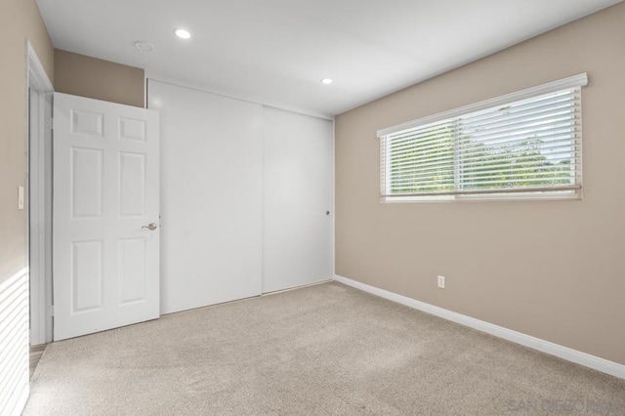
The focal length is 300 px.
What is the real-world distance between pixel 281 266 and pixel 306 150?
1.66m

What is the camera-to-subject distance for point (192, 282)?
3.37 metres

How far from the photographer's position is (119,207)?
111 inches

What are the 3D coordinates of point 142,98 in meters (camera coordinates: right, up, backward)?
(-1.71, 1.10, -3.05)

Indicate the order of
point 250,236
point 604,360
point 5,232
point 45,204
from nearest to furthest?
point 5,232, point 604,360, point 45,204, point 250,236

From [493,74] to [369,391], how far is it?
109 inches

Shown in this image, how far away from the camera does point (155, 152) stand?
300 cm

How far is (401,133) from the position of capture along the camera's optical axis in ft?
11.8

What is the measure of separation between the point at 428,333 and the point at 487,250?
36.6 inches

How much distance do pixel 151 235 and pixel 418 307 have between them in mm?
2899

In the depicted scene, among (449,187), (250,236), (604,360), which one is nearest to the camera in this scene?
(604,360)

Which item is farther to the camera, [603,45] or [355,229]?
[355,229]

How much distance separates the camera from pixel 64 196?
2.57m

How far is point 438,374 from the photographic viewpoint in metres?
2.08

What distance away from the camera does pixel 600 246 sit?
2.12 m

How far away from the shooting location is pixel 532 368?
2152mm

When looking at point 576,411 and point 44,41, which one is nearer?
point 576,411

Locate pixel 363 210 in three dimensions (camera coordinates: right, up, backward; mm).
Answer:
(694, -33, -4109)

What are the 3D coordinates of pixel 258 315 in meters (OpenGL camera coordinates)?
(-0.57, -1.13, -3.18)

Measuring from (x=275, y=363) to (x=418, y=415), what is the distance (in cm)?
101

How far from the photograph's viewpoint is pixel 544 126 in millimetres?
2391

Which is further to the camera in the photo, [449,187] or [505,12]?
[449,187]

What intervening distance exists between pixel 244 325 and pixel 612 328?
2.84 metres
